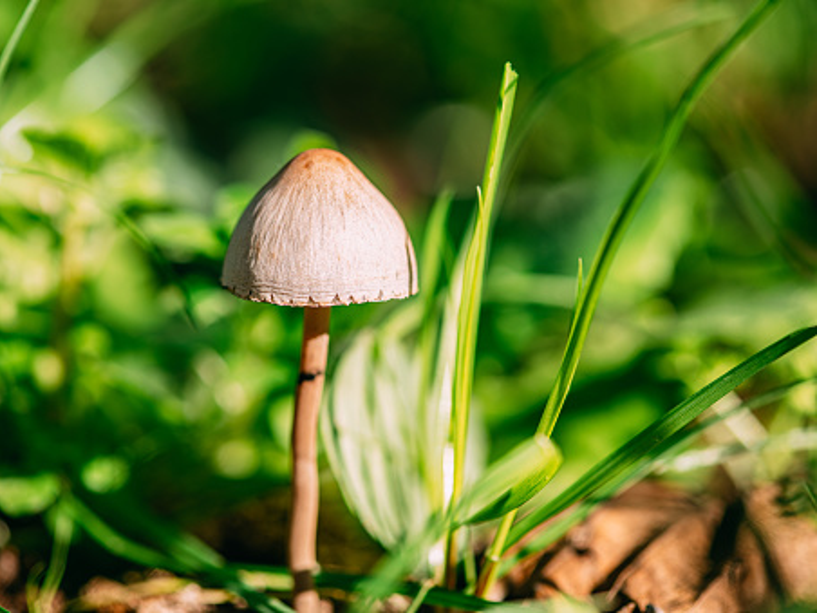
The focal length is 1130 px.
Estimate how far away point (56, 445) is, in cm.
19.6
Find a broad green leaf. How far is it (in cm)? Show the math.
Position in the image: (510, 481)
Edges: (456, 523), (555, 445)
Size in pixels = √((555 - 456)² + (523 - 445)²) = 126 px
Actual size ≈ 1.7 cm
Depth = focal length · actual size / size in pixels = 1130 · 1.7 / 126 = 15.2 cm
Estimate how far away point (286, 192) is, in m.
0.158
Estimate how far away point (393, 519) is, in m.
0.183
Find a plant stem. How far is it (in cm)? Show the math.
Position in the image: (474, 306)
Edges: (445, 584), (507, 64)
Size in pixels = √((507 - 445)² + (584 - 64)²) = 524 px
Actual size ≈ 7.4 cm
Depth = focal length · actual size / size in pixels = 1130 · 7.4 / 524 = 16.0 cm
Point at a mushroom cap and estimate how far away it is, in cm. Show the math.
Position in the image: (320, 239)
Edges: (230, 239), (411, 241)
Size in pixels = √((411 - 230)² + (241 - 239)²) = 181 px
Actual size ≈ 2.5 cm
Depth = focal length · actual size / size in pixels = 1130 · 2.5 / 181 = 15.6 cm
